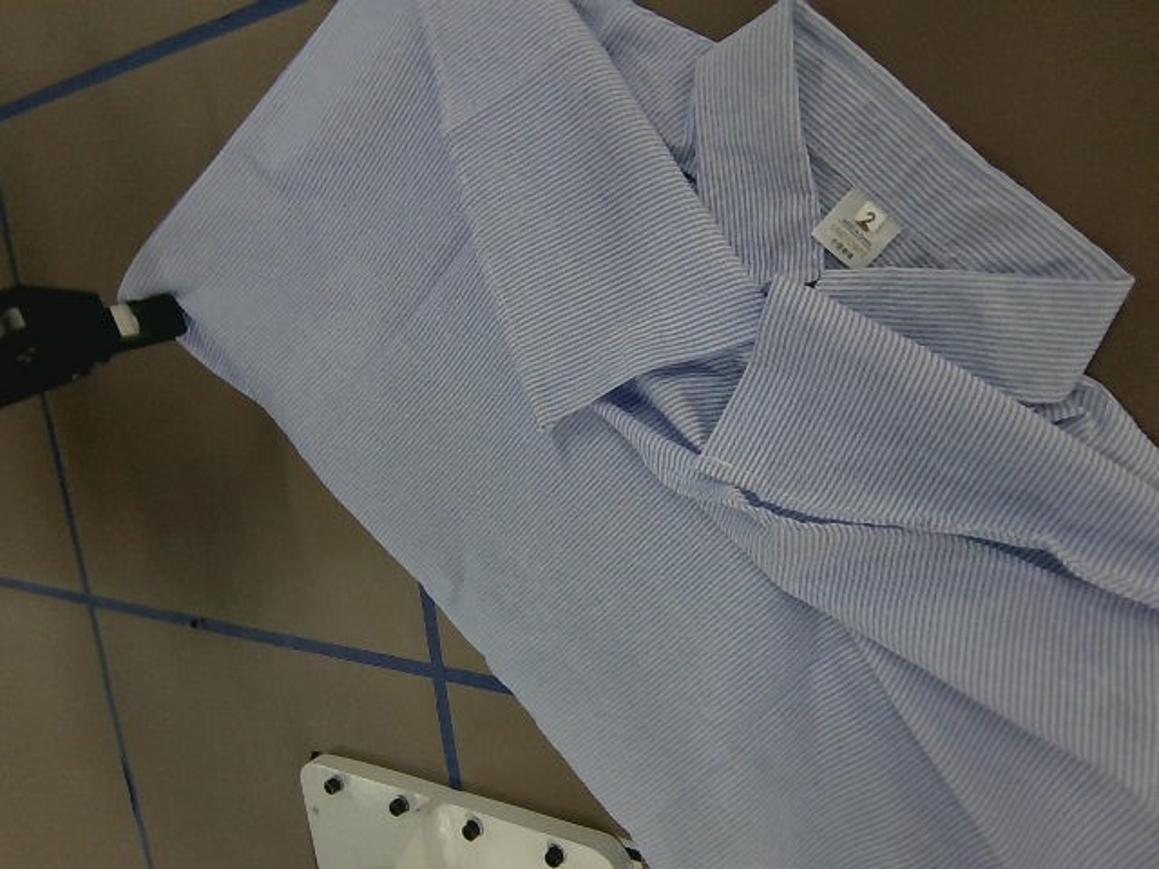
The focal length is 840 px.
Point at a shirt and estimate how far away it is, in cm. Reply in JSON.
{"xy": [786, 524], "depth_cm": 33.4}
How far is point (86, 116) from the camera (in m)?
0.568
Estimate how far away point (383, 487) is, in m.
0.468
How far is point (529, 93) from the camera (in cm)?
35.8
